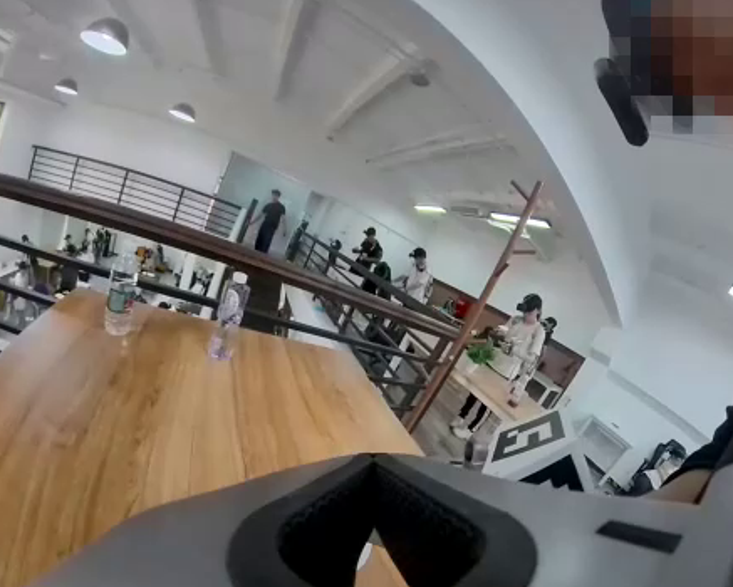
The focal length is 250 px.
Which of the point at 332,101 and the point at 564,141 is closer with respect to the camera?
the point at 564,141

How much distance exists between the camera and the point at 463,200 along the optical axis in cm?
463.3

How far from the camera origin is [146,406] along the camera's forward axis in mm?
352

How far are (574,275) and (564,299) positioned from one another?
43.8 centimetres

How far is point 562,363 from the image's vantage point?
10.906 feet

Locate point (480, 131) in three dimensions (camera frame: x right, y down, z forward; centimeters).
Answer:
(150.1, -223.5, 302.5)

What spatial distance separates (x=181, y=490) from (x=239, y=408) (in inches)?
8.55

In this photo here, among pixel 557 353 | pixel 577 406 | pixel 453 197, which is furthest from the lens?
pixel 453 197

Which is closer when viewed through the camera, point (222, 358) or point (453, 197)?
point (222, 358)

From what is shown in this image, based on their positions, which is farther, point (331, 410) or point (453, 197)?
point (453, 197)

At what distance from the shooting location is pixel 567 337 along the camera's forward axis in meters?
3.322

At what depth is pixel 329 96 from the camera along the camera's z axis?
3922 mm

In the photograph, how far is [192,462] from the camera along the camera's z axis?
1.004 ft

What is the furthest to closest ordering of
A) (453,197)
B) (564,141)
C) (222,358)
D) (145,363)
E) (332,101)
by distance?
(453,197) → (332,101) → (564,141) → (222,358) → (145,363)

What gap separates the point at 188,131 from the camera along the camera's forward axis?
410.8cm

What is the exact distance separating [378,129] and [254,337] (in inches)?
190.96

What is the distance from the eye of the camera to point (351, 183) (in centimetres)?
555.9

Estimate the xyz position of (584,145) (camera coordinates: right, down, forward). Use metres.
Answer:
(1.382, -1.019, 1.237)

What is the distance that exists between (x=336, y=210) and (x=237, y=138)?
8.367 ft

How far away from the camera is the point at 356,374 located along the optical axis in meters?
0.849

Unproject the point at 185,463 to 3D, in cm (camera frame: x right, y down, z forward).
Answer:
(-29.3, 25.9, 29.7)

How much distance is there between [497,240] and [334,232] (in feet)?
11.047

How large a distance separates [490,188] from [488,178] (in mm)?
304
